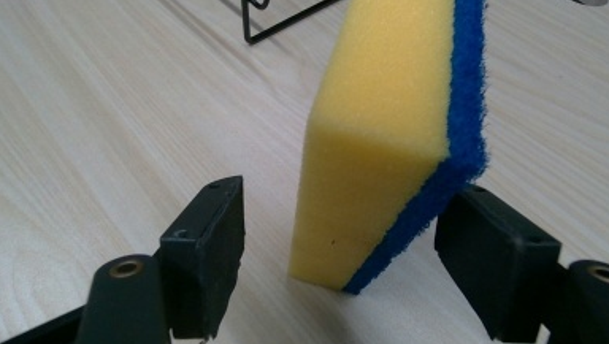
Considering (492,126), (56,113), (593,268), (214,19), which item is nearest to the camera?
(593,268)

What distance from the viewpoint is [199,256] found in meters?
0.068

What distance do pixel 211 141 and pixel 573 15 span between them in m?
0.320

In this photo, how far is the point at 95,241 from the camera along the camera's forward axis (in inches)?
6.22

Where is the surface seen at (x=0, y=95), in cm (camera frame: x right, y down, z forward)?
(-17.3, -4.3, 19.7)

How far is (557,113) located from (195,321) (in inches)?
10.01

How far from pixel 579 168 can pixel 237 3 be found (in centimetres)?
25.2

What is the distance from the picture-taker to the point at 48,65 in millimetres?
211

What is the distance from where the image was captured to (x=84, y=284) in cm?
14.8

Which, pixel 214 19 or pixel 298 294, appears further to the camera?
pixel 214 19

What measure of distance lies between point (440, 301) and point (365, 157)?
0.382 feet

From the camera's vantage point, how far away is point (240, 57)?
8.93 inches

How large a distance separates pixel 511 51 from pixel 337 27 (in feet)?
0.436

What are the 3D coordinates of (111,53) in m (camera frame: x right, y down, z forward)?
(-0.123, -0.076, 0.220)

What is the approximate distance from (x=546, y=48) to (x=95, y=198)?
1.060 feet

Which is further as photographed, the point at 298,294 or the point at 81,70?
the point at 81,70

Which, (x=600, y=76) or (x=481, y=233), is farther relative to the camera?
(x=600, y=76)

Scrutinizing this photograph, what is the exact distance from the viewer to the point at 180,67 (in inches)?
8.59

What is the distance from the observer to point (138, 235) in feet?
0.528

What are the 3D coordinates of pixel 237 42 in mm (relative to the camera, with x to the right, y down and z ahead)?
(-46, -88, 234)

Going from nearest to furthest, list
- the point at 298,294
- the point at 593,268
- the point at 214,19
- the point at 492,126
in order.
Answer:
the point at 593,268 < the point at 298,294 < the point at 492,126 < the point at 214,19

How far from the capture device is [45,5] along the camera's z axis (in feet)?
0.784

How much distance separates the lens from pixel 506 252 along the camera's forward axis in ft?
0.232
